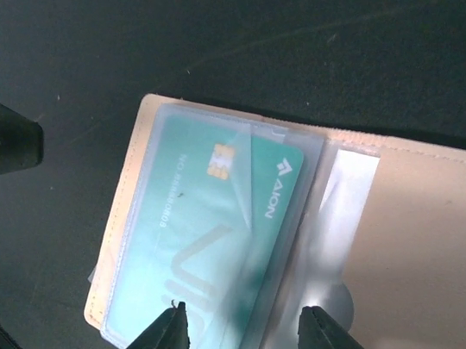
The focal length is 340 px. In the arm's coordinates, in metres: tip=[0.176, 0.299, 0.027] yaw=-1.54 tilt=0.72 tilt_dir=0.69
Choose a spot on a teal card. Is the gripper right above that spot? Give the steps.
Teal card: pixel (217, 184)
Going straight down, the gripper lands at: (259, 317)
Offset right in the image ~ -0.013 m
Offset up in the image ~ 0.041 m
Image right, in the arm's axes = (cos(yaw), sin(yaw)) = (cos(-1.54), sin(-1.54)) = (0.031, -1.000)
Image up, in the arm's axes = (-sin(yaw), cos(yaw)) = (1.000, 0.031)
Move = offset right * image right + offset up * image up = -0.013 * (0.031, -1.000) + 0.041 * (1.000, 0.031) = (0.041, 0.014) m
Target = tip + move = (0.176, 0.299) + (0.041, 0.014) = (0.217, 0.313) m
Distance to move = sqrt(0.041**2 + 0.014**2) = 0.043 m
Lined up (within 0.02 m)? 0.043 >= 0.02, so no
